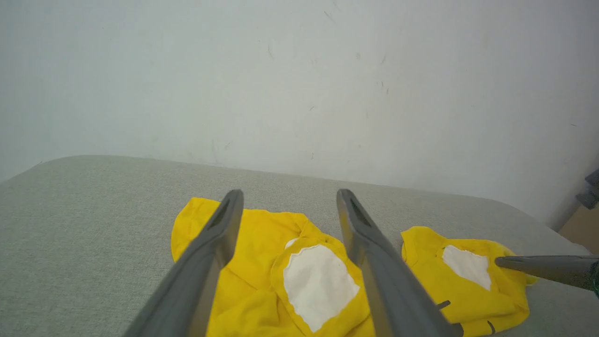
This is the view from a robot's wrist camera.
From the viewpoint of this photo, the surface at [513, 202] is 807 mm away.
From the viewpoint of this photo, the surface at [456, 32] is 534 mm away.
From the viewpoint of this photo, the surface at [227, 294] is 210 mm away.
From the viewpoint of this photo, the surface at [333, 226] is 329 mm away.
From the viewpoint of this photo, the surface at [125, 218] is 278 mm away.
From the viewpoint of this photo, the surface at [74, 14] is 437 mm away.
